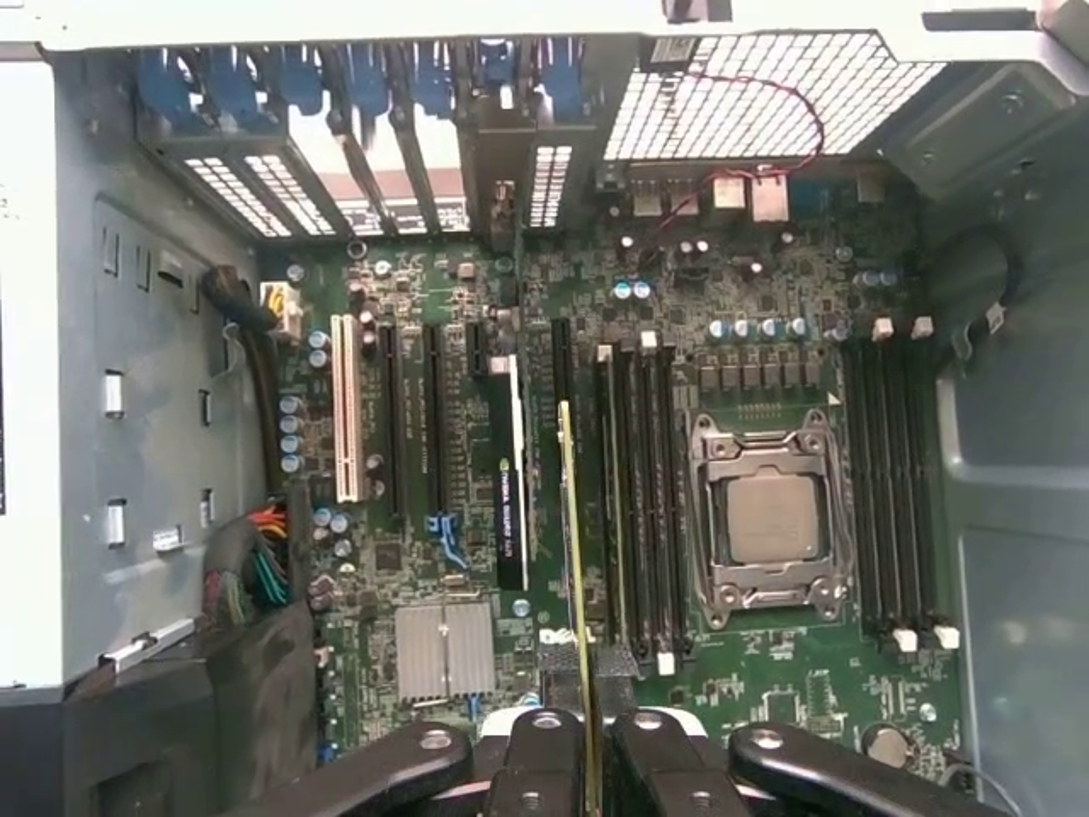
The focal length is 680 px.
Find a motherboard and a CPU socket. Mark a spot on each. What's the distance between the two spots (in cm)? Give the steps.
Motherboard: pixel (633, 446), depth ≈ 32.3 cm
CPU socket: pixel (769, 506), depth ≈ 32.1 cm
Offset in the image plane ≈ 7.1 cm
Depth offset = 32.3 − 32.1 = 0.2 cm
Straight-line distance = √(offset in the image plane² + depth offset²) = √(7.1² + 0.2²) = 7.1 cm
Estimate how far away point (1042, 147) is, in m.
0.24
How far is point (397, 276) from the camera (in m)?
0.33
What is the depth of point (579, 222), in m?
0.33
